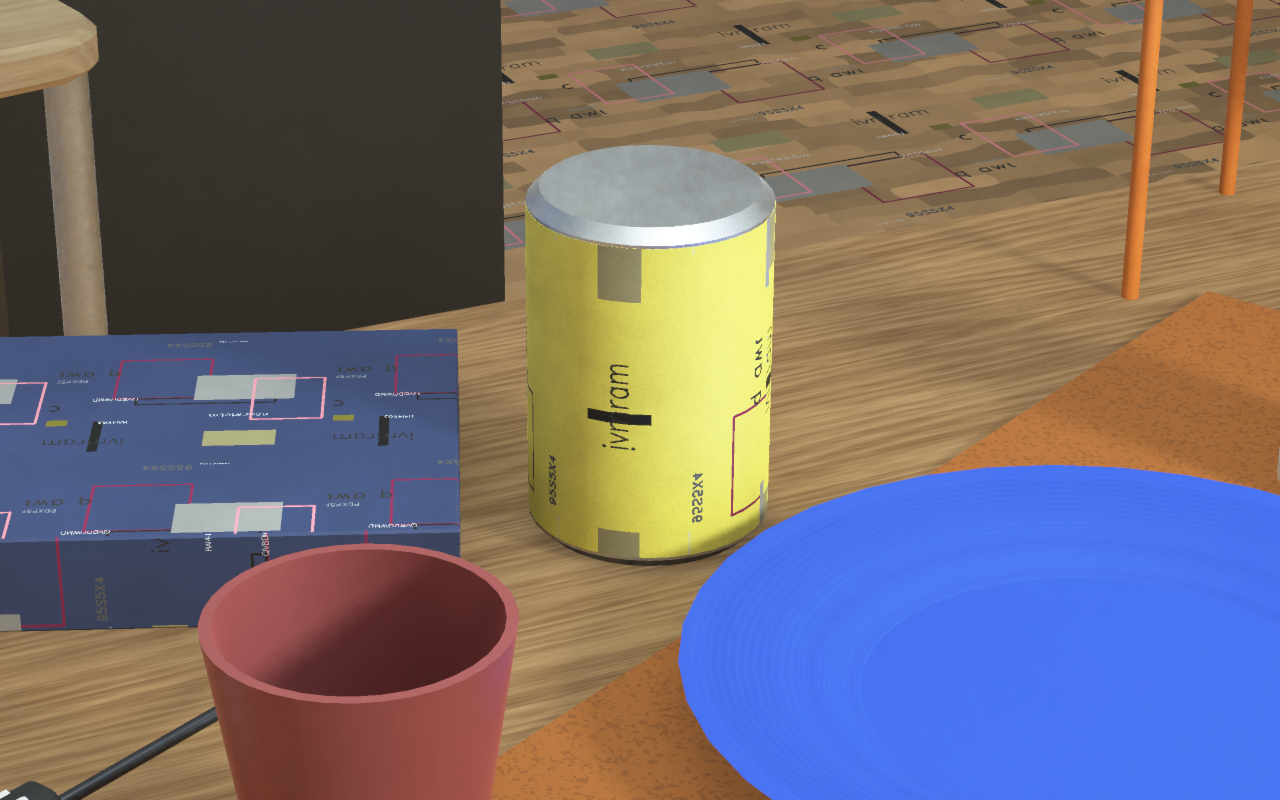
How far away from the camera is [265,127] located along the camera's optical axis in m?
2.357

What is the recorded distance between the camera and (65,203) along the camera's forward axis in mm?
1892

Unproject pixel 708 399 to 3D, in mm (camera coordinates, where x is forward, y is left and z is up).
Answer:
(887, -20, 0)

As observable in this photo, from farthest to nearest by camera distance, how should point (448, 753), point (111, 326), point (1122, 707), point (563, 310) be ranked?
point (111, 326)
point (563, 310)
point (1122, 707)
point (448, 753)

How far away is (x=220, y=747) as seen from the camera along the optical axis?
0.818 m

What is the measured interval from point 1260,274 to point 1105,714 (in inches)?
13.17

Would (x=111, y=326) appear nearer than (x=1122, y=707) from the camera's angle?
No

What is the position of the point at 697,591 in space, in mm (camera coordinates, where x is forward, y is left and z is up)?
(897, -17, -57)

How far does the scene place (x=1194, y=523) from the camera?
0.907 m

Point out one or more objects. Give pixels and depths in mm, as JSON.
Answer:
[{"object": "can", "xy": [649, 352], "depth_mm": 876}]

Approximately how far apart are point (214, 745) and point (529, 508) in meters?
0.160

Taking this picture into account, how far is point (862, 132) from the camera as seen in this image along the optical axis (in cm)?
300.5

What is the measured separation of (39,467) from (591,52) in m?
2.353

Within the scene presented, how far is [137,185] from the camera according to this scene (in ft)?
7.643

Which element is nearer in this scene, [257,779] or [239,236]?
[257,779]

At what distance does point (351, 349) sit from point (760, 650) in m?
0.207

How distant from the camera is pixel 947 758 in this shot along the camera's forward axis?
803mm

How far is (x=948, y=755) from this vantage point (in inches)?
31.68
